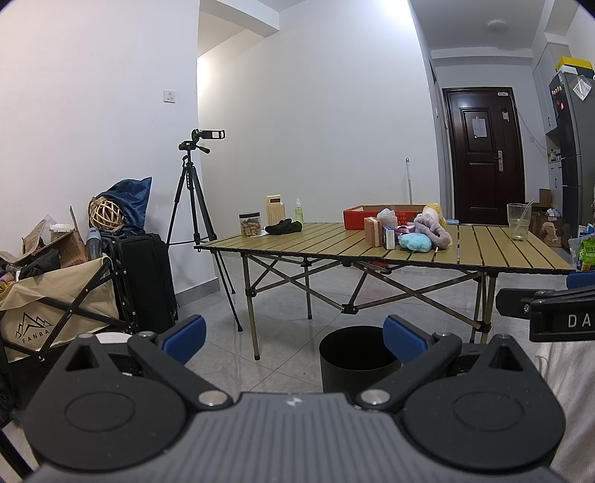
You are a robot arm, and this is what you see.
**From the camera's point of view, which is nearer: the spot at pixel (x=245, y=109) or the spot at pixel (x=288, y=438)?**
spot at pixel (x=288, y=438)

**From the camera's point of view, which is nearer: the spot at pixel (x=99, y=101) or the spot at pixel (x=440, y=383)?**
spot at pixel (x=440, y=383)

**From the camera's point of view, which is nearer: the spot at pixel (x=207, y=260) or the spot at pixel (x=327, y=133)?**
spot at pixel (x=207, y=260)

